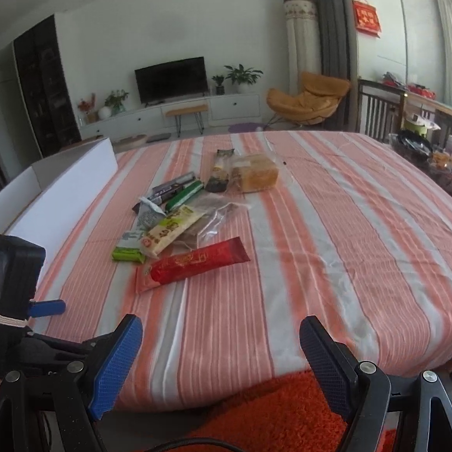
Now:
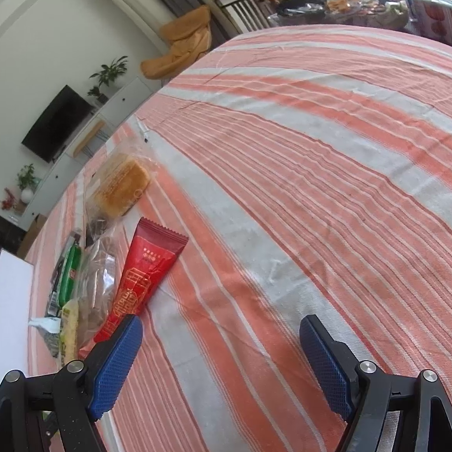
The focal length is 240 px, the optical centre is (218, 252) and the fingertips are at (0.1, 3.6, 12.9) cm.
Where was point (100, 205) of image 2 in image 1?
[245, 176]
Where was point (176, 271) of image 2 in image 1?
[281, 237]
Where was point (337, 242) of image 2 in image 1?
[364, 268]
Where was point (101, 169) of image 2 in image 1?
[251, 156]
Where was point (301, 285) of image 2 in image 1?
[342, 273]
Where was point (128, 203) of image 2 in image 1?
[256, 188]
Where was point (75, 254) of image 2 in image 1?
[198, 189]
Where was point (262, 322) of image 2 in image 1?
[321, 279]
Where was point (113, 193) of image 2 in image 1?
[256, 176]
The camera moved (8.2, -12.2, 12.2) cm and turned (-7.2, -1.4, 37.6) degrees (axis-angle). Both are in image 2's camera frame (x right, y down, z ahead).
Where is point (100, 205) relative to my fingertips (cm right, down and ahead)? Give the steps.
Same point in image 1: (245, 176)
Lens distortion: too large to triangulate
Depth by eye ~ 24.7 cm
Right of the camera ~ -13.4 cm
Down from the camera ~ -5.4 cm
From the fingertips = (right, down, depth) - fingertips = (-13.4, -5.4, 24.7) - (0.1, 3.6, 12.9) = (-13.5, -9.0, 11.8) cm
Would the fingertips close on that exact spot? no
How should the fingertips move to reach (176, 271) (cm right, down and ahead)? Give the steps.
Same point in image 1: (281, 237)
Lens distortion: small
With the camera's turn undone = (281, 237) rotated by (7.2, 1.4, -37.6) degrees = (256, 170)
Parallax in y = 170 - 271 = -101 px
Pixels from centre = 170 - 252 = -82 px
Depth = (focal length * move down - pixels from centre * move ahead) / parallax = (240 * (-12.2) - (-82) * 12.2) / (-101) = (-2928 - (-1000.4)) / (-101) = -1927.6 / (-101) = 19.1 cm
Right of the camera = (x - centre x) * depth / focal length = (176 - 218) * 19.1 / 240 = -3.3 cm
Down from the camera = (y - centre y) * depth / focal length = (271 - 252) * 19.1 / 240 = 1.5 cm
From the fingertips = (right, down, depth) - fingertips = (-3.3, 1.5, 19.1) - (0.1, 3.6, 12.9) = (-3.4, -2.1, 6.2) cm
Would the fingertips close on that exact spot? no
